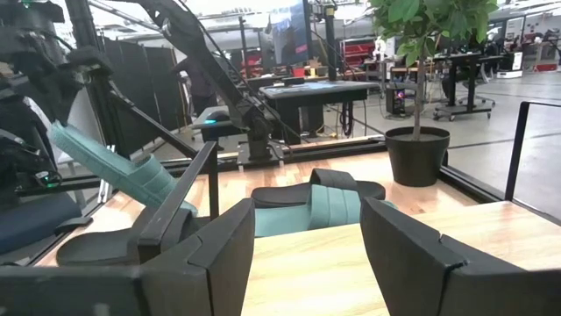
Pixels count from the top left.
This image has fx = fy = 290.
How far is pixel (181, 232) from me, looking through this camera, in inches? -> I'd estimate 15.7 inches.
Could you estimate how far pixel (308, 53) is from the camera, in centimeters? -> It's roughly 107.3 centimeters from the lens.
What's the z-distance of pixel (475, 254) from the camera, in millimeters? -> Somewhere near 64 millimeters.
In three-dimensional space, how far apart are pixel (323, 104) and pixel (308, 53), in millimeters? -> 211 millimeters or so.
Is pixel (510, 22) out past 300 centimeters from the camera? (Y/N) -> Y
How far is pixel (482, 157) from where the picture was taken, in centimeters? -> It's about 295.9 centimeters away.
